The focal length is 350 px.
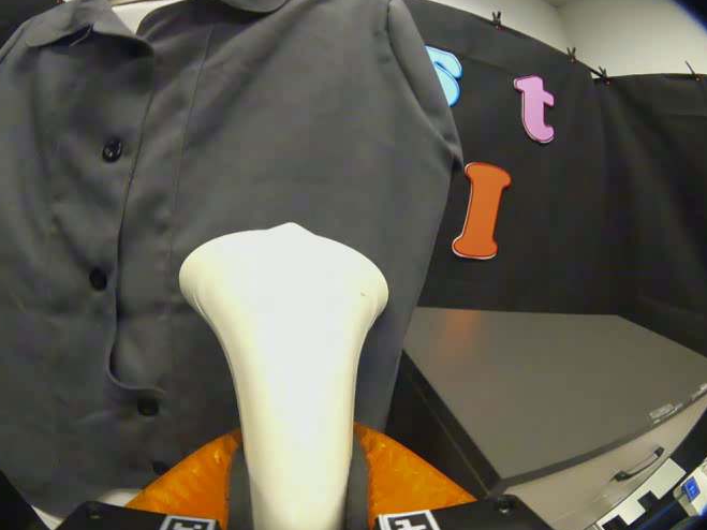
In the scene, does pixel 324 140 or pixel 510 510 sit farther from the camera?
pixel 324 140

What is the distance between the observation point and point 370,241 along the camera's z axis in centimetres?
22.9

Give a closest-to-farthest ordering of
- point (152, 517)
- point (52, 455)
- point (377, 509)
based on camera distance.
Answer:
1. point (152, 517)
2. point (377, 509)
3. point (52, 455)

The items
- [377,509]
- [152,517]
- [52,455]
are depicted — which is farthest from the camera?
[52,455]

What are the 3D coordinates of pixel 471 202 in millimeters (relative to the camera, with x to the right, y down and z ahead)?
(371, -224, 1040)

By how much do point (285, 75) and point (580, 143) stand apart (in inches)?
52.22

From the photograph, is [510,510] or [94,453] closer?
[510,510]

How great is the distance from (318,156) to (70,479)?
38.6cm

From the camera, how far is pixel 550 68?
3.295 feet

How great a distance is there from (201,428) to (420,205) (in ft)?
0.79

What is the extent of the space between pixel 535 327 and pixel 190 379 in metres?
0.46

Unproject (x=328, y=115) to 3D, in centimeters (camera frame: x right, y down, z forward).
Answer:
(-1.4, -11.8, 22.2)

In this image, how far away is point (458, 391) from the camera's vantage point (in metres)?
0.25

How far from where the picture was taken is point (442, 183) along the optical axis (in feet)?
0.74

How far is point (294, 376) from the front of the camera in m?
0.11

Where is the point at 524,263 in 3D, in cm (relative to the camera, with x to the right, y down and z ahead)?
(59.5, -1.4, 112.3)

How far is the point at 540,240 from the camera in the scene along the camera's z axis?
1.11 meters

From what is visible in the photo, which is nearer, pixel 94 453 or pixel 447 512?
pixel 447 512

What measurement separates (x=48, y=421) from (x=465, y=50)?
4.579ft

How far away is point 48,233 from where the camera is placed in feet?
0.59

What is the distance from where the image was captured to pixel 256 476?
93 millimetres

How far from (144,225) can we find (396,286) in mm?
170

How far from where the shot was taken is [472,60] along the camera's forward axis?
3.093 feet
